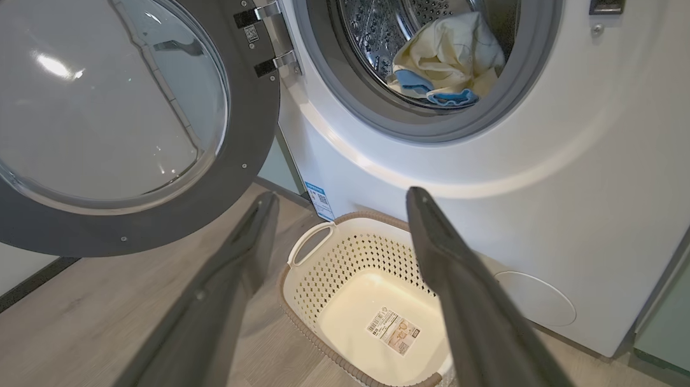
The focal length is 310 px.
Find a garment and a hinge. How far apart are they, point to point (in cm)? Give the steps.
Garment: at (450, 60), depth: about 48.0 cm
Hinge: at (286, 60), depth: about 48.1 cm
Offset in the image plane: about 25.6 cm
Depth offset = 48.1 - 48.0 = 0.1 cm
Straight-line distance = sqrt(offset in the image plane^2 + depth offset^2) = sqrt(25.6^2 + 0.1^2) = 25.6 cm
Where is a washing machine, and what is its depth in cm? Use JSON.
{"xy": [136, 44], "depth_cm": 37.4}
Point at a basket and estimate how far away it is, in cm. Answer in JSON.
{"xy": [359, 301], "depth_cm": 57.9}
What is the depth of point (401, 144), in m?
0.449
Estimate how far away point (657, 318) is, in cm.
30.7
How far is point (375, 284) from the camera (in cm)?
60.0
